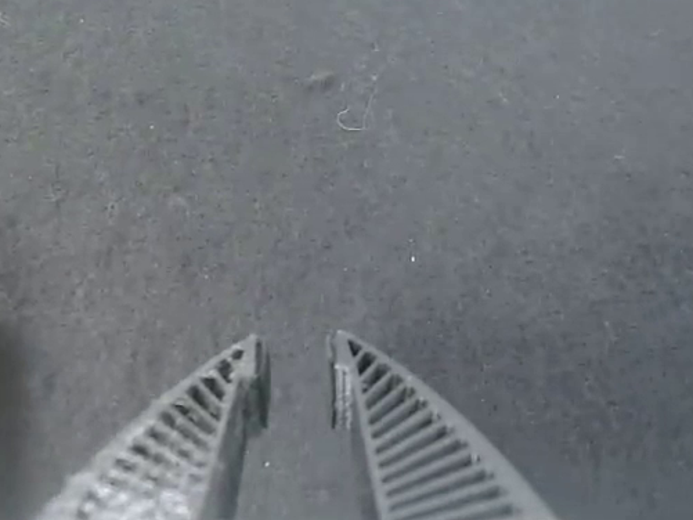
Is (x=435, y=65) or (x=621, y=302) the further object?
(x=435, y=65)

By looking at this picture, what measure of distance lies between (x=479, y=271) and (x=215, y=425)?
0.366 feet

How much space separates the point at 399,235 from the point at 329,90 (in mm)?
66

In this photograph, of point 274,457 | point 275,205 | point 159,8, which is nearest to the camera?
point 274,457

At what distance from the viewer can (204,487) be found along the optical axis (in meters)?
0.091

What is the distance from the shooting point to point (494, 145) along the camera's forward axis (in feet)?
0.711

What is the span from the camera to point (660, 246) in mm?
196

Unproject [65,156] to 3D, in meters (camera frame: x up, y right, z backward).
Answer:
(0.036, -0.099, -0.221)

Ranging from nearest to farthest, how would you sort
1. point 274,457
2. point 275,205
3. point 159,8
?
point 274,457, point 275,205, point 159,8

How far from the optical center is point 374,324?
0.187 meters

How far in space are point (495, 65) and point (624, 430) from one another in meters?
0.134

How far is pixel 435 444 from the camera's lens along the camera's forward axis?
0.104 metres

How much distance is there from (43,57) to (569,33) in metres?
0.201

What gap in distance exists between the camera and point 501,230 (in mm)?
201

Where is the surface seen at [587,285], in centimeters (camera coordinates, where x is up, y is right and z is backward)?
(-0.8, 7.2, -19.1)

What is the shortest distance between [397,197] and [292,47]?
78mm

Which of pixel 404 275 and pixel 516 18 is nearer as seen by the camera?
pixel 404 275

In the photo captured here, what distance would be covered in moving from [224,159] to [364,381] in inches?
4.78

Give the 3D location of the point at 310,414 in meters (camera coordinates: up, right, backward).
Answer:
(-0.044, -0.010, -0.175)

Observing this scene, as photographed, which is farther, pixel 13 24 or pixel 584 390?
pixel 13 24

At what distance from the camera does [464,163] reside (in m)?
0.213

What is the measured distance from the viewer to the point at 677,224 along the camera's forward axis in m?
0.200

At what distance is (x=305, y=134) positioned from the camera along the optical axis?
0.222 meters
